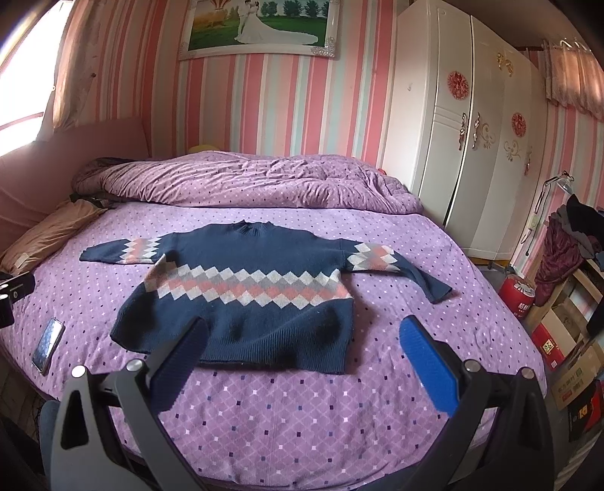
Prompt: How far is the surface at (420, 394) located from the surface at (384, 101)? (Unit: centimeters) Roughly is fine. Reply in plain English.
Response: Going straight from the surface at (420, 394) to the surface at (384, 101) covers 209 centimeters.

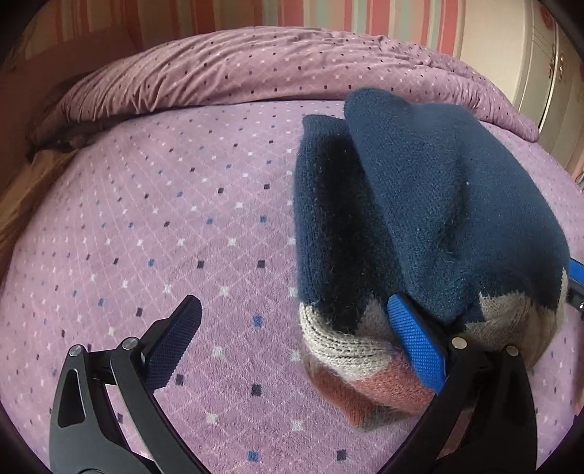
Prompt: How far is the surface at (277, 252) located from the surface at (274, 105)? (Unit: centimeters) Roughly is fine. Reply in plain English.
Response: Going straight from the surface at (277, 252) to the surface at (274, 105) covers 36 centimeters.

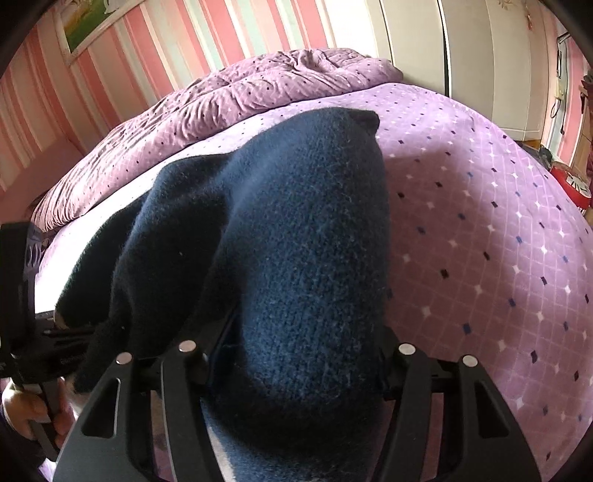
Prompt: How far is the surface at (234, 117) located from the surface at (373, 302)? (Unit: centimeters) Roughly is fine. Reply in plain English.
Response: Going straight from the surface at (234, 117) to the surface at (373, 302) covers 66 centimeters.

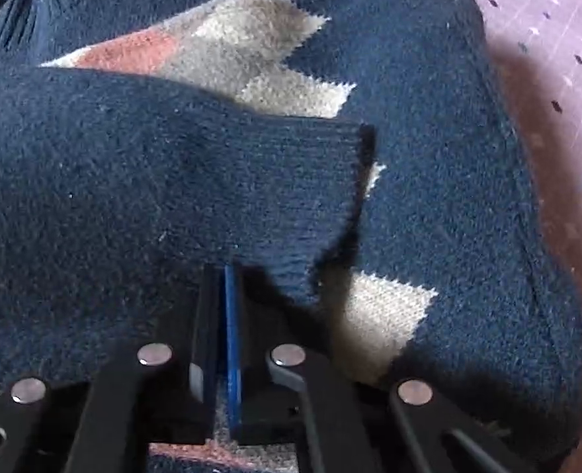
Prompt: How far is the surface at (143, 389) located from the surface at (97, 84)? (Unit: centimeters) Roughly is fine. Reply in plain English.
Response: Going straight from the surface at (143, 389) to the surface at (97, 84) covers 12 centimeters.

